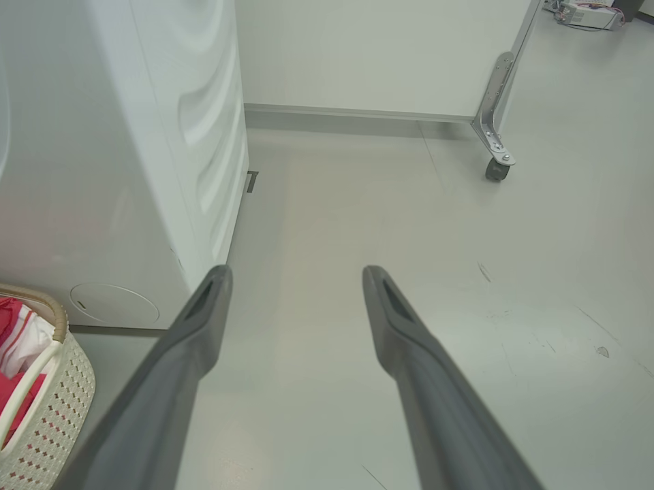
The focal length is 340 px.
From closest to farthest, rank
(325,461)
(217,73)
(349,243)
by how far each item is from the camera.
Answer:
1. (325,461)
2. (217,73)
3. (349,243)

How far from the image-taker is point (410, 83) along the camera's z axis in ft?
2.638

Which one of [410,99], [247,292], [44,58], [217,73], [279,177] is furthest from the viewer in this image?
[410,99]

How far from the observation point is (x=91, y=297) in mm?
367

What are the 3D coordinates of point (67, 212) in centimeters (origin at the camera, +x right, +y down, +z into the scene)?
(-23.3, -2.9, 27.1)

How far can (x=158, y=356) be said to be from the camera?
67 mm

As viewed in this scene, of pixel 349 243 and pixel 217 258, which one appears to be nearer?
pixel 217 258

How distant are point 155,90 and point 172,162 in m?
0.064

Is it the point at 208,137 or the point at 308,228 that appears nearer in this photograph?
the point at 208,137

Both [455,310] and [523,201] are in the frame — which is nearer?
[455,310]

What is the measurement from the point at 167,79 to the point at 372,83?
2.066 feet

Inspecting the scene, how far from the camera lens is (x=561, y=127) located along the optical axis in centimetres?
103.9

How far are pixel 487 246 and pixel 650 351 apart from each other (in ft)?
0.898

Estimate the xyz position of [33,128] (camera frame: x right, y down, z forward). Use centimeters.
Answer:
(-21.2, -8.5, 21.1)

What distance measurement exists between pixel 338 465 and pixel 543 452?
0.247m

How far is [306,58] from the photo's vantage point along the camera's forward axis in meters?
0.750

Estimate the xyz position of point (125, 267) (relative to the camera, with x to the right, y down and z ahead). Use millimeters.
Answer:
(-214, 24, 330)

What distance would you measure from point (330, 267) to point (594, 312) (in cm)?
43.0

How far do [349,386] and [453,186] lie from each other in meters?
0.530

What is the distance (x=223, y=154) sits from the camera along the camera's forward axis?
19.24 inches

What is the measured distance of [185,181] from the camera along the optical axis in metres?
0.332

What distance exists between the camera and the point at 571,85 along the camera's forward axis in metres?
1.286

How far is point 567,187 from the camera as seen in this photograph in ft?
2.709
